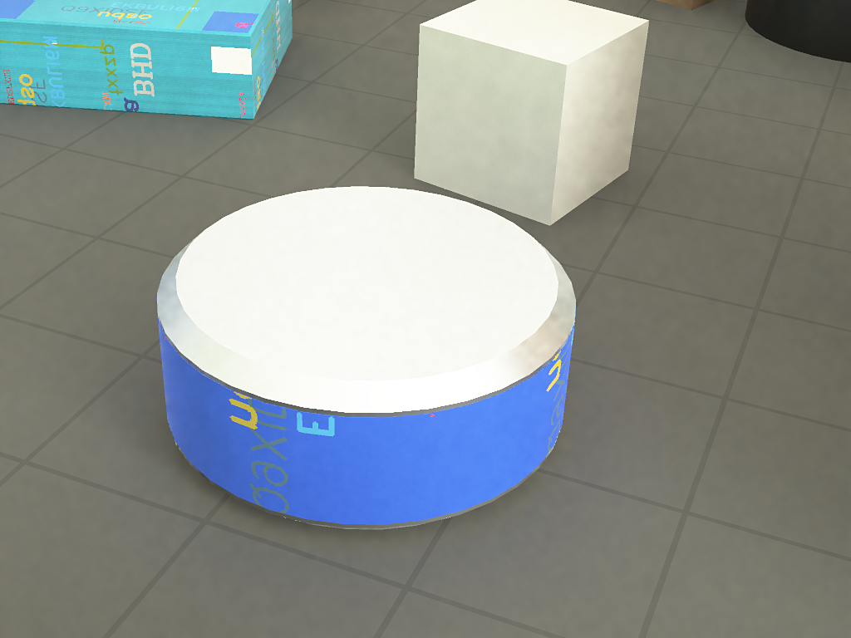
- What depth would a depth sensor at the camera report for the cube at (528, 102)? Measure in mm. Reply in plain English.
- In camera coordinates, the cube at (528, 102) has a depth of 327 millimeters.
- how far away is the point at (282, 618) from the camera in this shot
Measure in mm. Reply in plain English.
- From where the picture was taken, the point at (282, 618) is about 212 millimeters away.
- Camera-to-can at (365, 355) range? Measure in mm. Reply in plain English.
- From the lens, the can at (365, 355) is about 220 millimeters away.
- Can you tell how far the point at (77, 212) is from the camera? Measure in mm. Reply in plain English.
- From the lens, the point at (77, 212) is about 336 millimeters away.
- If you measured straight from the cube at (528, 102) to the can at (365, 355) with a ruler, what would you get? Measure in mm. Reply in plain English.
- The real-world distance between the cube at (528, 102) and the can at (365, 355) is approximately 131 millimeters.
- Distance of the point at (296, 154) from the lens? Measure in mm. Reply in plain English.
- As far as I can tell, the point at (296, 154) is 373 millimeters from the camera.
